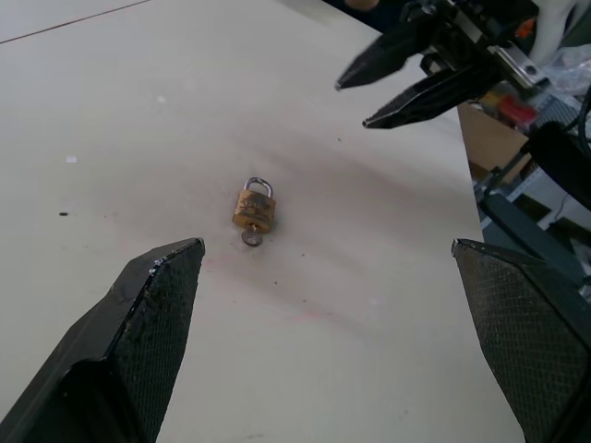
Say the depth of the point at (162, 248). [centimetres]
roughly 8.7 cm

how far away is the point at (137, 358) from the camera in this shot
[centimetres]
roughly 6.3 cm

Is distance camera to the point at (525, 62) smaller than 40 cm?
yes

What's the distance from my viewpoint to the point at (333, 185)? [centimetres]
roughly 27.5 cm

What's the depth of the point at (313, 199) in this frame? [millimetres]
roughly 254 mm

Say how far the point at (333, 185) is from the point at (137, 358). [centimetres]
roughly 22.5 cm

